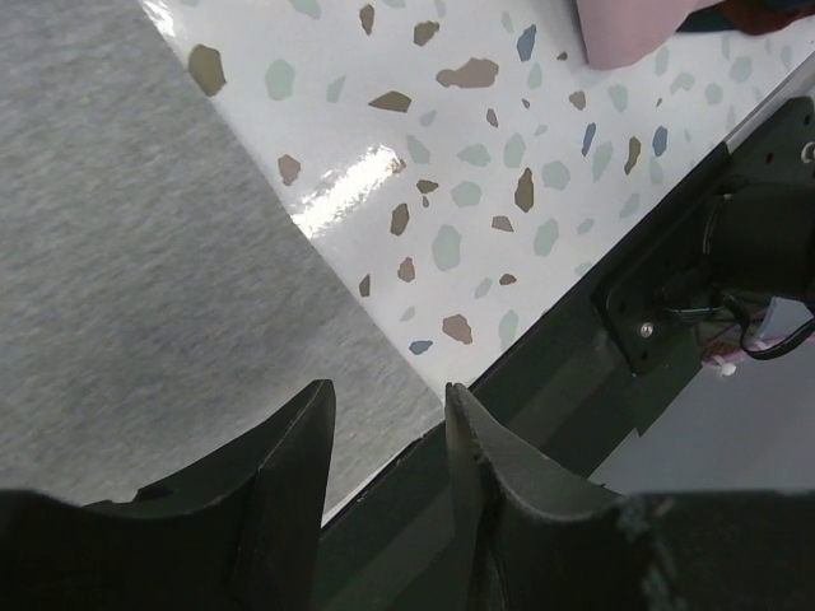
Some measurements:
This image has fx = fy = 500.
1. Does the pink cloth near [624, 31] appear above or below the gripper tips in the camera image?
above
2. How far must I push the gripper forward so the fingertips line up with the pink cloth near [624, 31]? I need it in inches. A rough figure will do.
6 inches
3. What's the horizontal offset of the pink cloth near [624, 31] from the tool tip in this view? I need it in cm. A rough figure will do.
10 centimetres right
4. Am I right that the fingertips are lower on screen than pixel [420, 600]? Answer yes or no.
no
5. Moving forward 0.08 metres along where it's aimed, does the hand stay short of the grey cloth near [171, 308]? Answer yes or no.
no
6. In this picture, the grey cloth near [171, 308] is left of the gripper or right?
left
